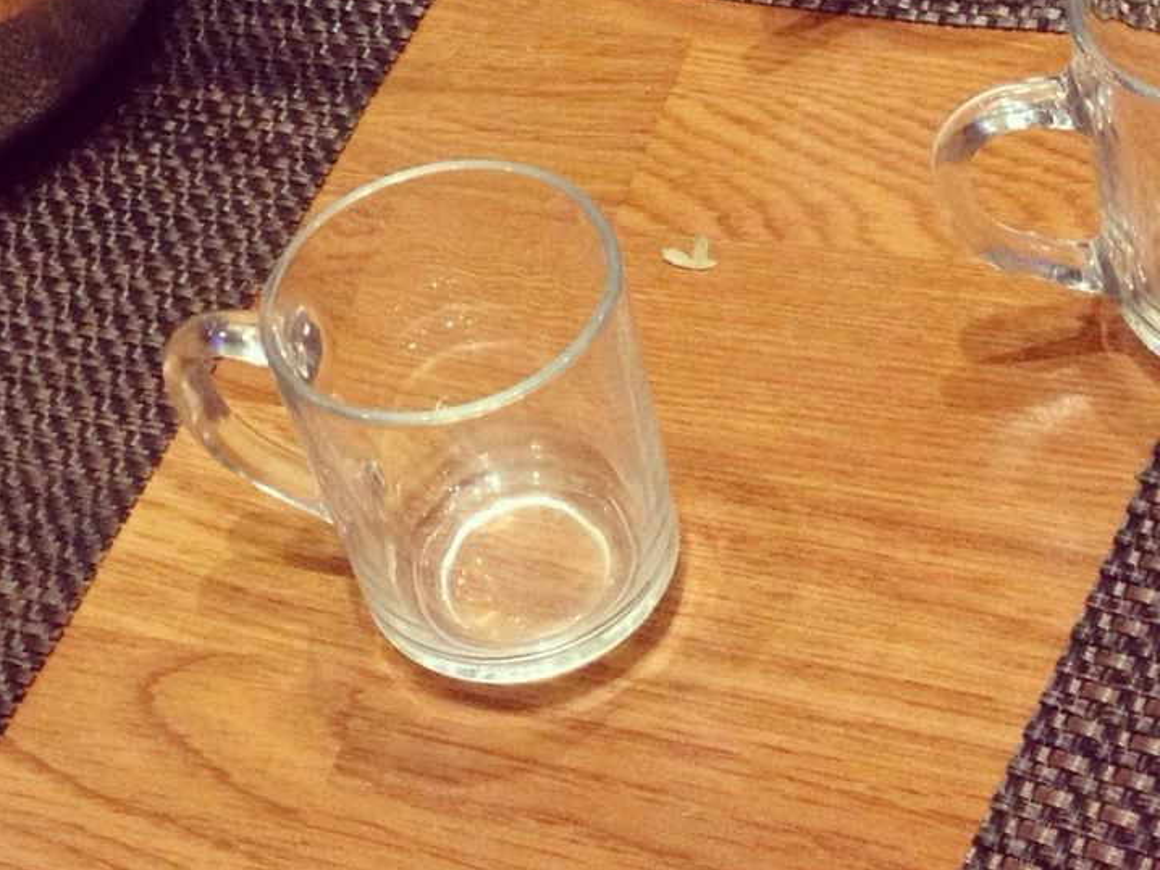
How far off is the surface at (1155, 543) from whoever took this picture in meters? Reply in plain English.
Approximately 0.766 m.

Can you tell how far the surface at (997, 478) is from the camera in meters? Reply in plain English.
The surface at (997, 478) sits about 0.787 m away.

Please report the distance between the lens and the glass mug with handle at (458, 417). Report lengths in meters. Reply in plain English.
0.737 m from the camera.

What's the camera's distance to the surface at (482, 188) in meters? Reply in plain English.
Depth: 0.801 m.

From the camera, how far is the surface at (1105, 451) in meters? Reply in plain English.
Its depth is about 0.786 m.

